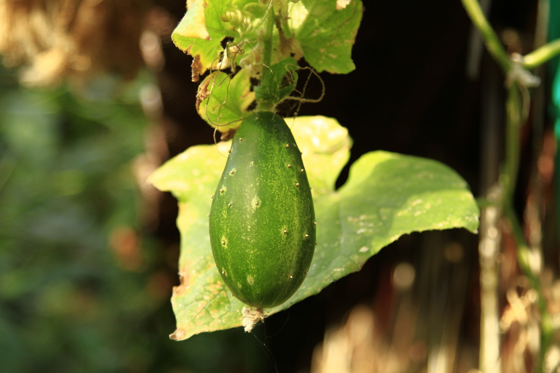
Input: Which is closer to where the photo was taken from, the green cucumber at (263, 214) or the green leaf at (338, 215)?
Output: The nearer one is the green cucumber.
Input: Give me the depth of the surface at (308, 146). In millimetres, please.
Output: Somewhere near 486 millimetres.
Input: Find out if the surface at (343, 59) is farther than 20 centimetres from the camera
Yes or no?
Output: Yes.
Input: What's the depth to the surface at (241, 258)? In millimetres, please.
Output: It's 322 millimetres away.
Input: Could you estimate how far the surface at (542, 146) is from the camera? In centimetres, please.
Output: It's 54.4 centimetres away.
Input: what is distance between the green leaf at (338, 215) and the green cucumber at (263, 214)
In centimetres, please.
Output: ~10.5 centimetres
